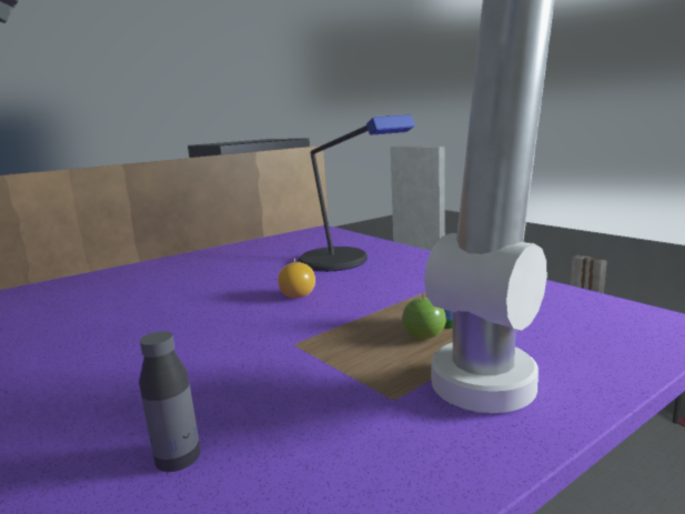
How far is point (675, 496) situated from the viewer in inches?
62.23

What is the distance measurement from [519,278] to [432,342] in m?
0.243

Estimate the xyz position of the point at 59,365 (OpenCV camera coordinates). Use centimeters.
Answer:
(-42.3, 16.3, 70.6)

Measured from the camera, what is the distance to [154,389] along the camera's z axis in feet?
1.455

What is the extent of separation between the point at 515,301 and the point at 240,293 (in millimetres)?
614

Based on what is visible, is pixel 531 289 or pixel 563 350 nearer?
pixel 531 289

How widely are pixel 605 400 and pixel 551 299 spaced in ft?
1.045

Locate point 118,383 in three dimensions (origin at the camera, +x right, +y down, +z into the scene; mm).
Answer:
(-306, 173, 644)

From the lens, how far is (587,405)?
532 millimetres

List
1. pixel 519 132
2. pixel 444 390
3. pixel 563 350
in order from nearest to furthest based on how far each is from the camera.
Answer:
pixel 519 132, pixel 444 390, pixel 563 350

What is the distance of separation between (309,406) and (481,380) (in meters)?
0.202

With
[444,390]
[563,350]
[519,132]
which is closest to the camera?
[519,132]

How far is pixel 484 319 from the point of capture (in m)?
0.521

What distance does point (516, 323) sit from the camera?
0.504 meters

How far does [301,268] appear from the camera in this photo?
0.898 metres

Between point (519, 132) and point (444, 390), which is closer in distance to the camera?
point (519, 132)

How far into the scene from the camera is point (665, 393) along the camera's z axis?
1.840 feet

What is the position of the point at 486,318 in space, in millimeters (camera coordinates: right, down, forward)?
(157, 67, 516)

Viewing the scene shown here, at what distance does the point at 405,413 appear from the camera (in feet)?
1.768

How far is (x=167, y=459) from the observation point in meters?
0.464

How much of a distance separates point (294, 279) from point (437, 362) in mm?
381

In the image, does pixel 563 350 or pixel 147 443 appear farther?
pixel 563 350

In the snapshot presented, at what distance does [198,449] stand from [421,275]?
24.74 inches
